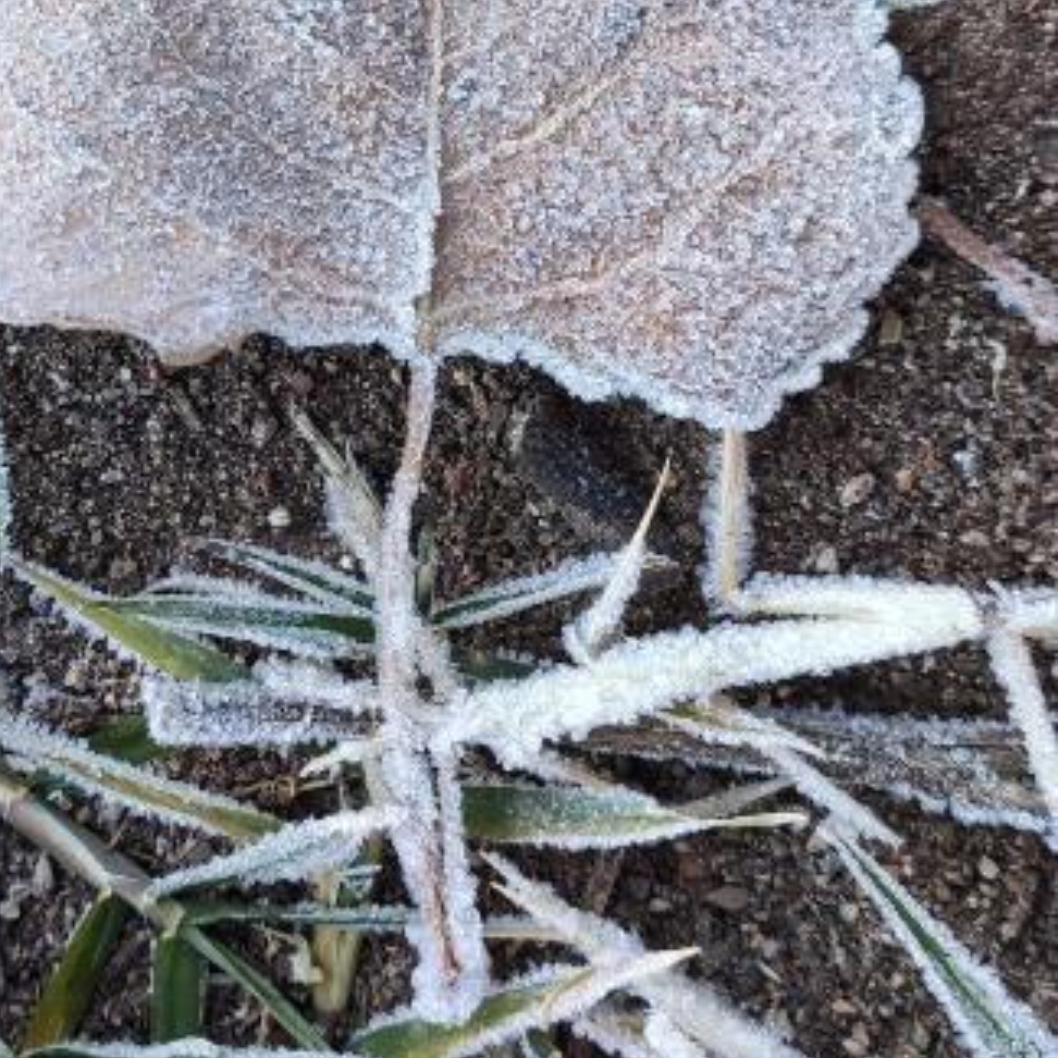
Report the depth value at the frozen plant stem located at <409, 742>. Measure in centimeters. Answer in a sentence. From where the picture was taken, the frozen plant stem located at <409, 742> is about 19.2 cm away.
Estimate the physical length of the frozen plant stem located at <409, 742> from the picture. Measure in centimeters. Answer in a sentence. Measured end to end, the frozen plant stem located at <409, 742> is approximately 4.3 cm.
